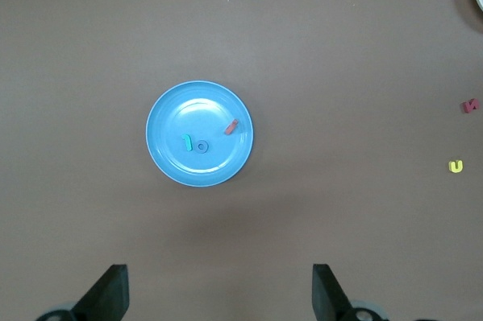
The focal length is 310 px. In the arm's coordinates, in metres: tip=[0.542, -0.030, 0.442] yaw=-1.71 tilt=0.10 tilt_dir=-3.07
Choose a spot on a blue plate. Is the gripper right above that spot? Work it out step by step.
Blue plate: at (191, 147)
Spot straight below the gripper: (230, 143)
Gap right in the picture ≈ -0.075 m
Gap up in the picture ≈ -0.005 m
Picture right, in the arm's axes = (cos(yaw), sin(yaw)) = (cos(-1.71), sin(-1.71)) = (-0.139, -0.990)
Picture up, in the arm's axes = (-sin(yaw), cos(yaw)) = (0.990, -0.139)
Move = gap right * picture right + gap up * picture up = -0.075 * (-0.139, -0.990) + (-0.005) * (0.990, -0.139) = (0.005, 0.075) m
Goal = tip + move = (0.542, -0.030) + (0.005, 0.075) = (0.547, 0.045) m
Distance to move = sqrt(0.005^2 + 0.075^2) = 0.075 m
Lined up (within 0.02 m)? 0.075 >= 0.02, so no
